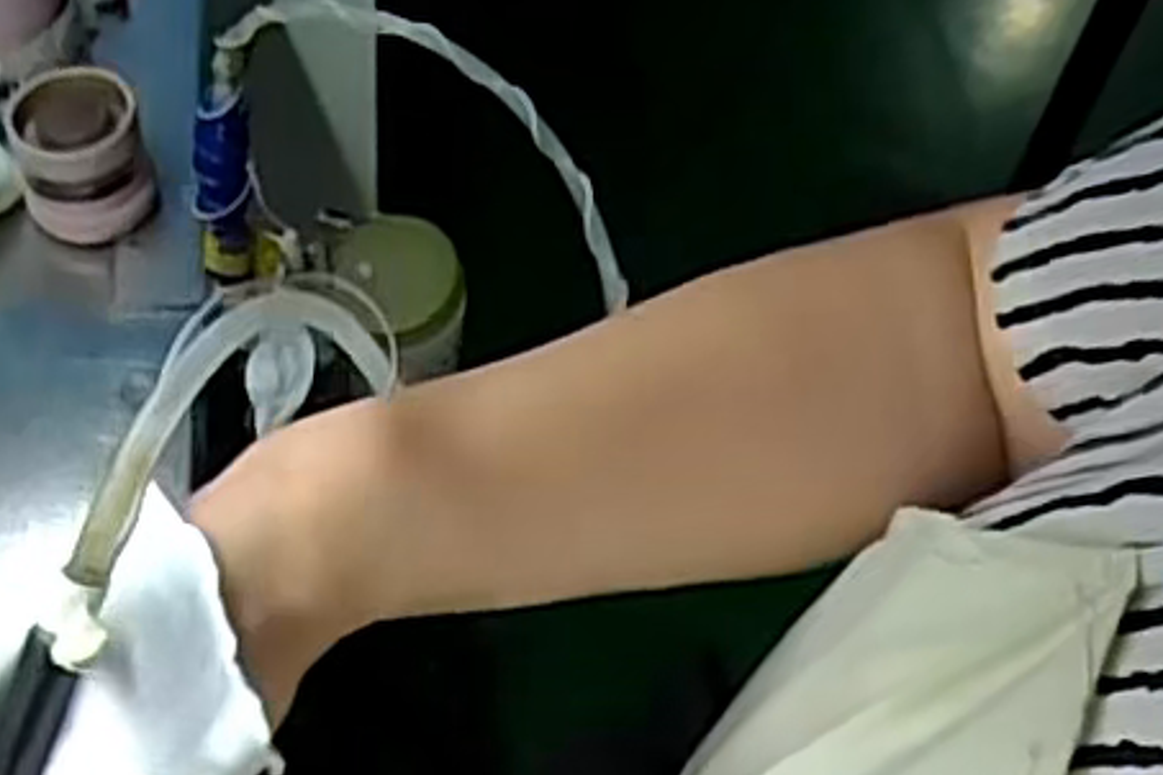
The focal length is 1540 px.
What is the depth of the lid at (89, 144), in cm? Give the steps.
Endpoints: (61, 66), (103, 245)
Actual span: about 9.6 cm
Apparent span = sqrt((103 - 61)^2 + (245 - 66)^2) = 184 px
Distance from the camera = focal length * actual span / apparent span = 1540 * 9.6 / 184 = 80.3 cm
